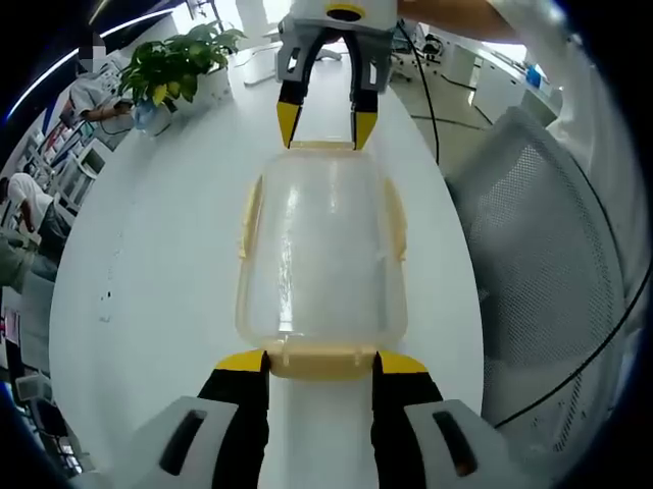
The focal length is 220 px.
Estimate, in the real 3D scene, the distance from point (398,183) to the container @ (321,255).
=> approx 0.187 metres
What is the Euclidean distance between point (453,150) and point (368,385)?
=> Around 1.952 metres.
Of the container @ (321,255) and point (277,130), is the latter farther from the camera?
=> Yes.
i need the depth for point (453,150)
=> It's 1.463 metres away.
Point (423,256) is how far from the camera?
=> Looks like 0.234 metres.
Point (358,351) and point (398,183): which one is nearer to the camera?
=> Point (358,351) is the nearer one.
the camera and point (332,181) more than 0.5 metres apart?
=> No.
